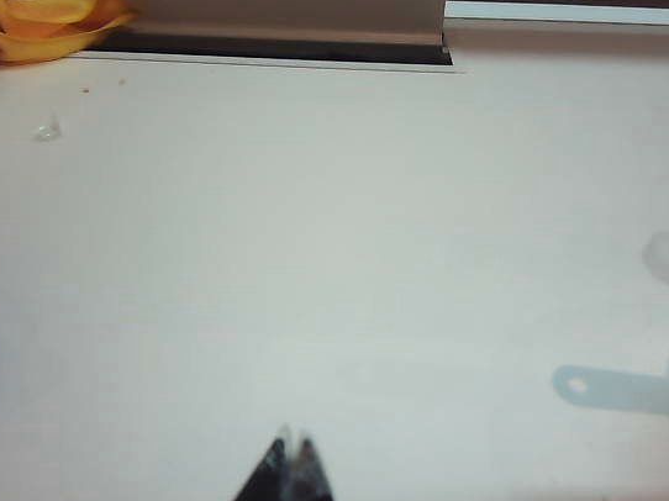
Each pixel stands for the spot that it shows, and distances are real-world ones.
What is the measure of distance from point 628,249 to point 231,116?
295 millimetres

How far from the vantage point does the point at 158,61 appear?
521 mm

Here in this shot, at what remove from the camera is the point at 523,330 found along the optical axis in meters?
0.271

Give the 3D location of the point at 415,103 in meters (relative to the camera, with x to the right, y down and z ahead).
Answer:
(0.067, -0.122, 0.460)

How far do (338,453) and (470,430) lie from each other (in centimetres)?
5.5

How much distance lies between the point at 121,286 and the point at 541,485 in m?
0.215

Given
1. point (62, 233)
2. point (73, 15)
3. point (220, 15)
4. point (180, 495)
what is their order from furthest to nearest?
point (220, 15)
point (73, 15)
point (62, 233)
point (180, 495)

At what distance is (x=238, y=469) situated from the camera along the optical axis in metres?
0.218

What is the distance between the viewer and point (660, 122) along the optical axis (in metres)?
0.437

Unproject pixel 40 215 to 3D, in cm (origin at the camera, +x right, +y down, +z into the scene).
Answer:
(-17.5, -2.1, 33.8)

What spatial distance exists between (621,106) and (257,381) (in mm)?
385

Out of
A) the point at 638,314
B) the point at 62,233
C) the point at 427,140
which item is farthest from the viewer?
the point at 427,140

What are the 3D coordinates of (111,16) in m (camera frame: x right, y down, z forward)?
(-0.220, -0.231, 0.555)

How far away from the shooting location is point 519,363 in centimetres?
25.6

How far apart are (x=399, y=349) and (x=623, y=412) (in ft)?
0.320

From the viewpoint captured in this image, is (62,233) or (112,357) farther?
(62,233)

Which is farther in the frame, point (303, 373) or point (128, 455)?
point (303, 373)

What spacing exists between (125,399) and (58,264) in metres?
0.103

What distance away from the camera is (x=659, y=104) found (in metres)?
0.463

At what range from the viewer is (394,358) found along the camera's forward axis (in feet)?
0.845

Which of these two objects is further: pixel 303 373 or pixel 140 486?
pixel 303 373

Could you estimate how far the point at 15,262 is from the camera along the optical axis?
1.005 feet

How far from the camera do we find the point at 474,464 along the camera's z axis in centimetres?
21.9
